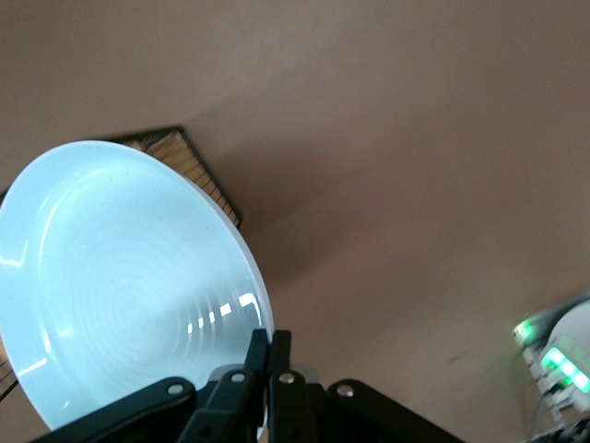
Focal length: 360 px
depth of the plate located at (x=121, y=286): 20 cm
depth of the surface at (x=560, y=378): 59 cm
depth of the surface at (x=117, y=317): 20 cm
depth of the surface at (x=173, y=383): 11 cm
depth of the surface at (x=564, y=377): 58 cm
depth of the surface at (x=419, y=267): 56 cm
